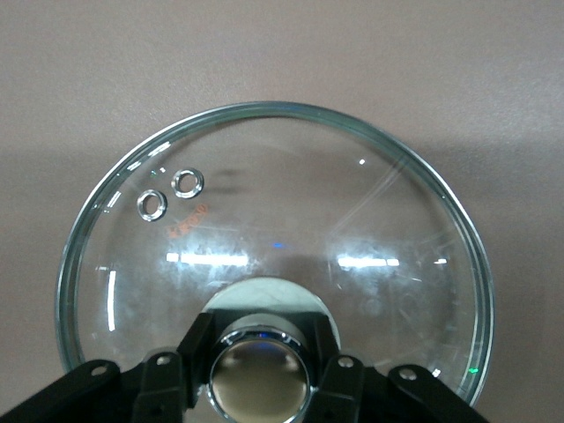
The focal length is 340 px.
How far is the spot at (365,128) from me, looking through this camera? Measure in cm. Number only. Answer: 18.1
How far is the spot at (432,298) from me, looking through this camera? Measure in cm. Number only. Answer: 20.2
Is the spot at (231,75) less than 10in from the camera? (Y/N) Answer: Y
